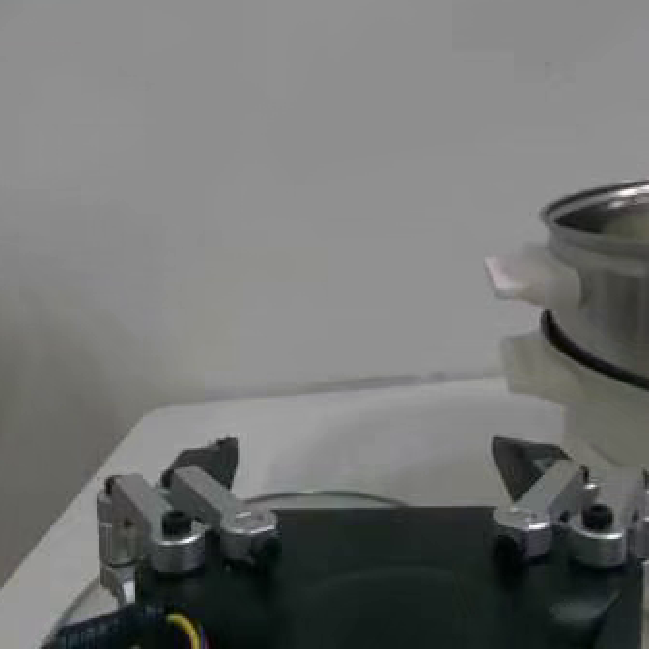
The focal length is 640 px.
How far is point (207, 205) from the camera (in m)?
0.697
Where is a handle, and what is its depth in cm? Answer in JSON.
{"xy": [532, 277], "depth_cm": 35.6}
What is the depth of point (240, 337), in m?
0.733
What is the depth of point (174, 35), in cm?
65.2
